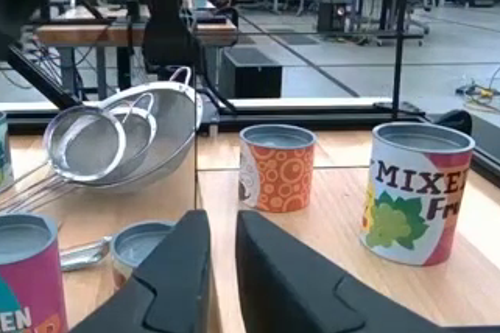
distance, fingertips to the can located at <422, 151>	26 cm.
